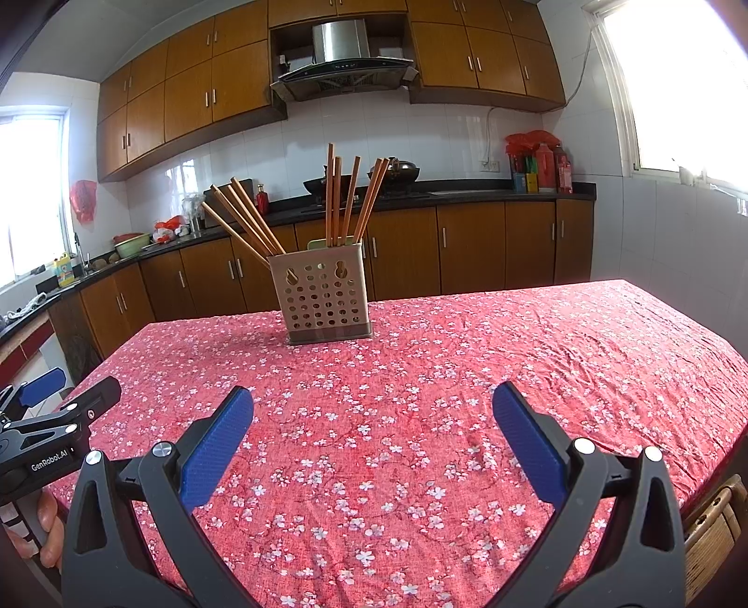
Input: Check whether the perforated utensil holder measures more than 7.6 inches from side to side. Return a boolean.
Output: False
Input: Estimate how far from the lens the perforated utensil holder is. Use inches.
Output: Roughly 15.6 inches
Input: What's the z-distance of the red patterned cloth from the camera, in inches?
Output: Roughly 8.0 inches
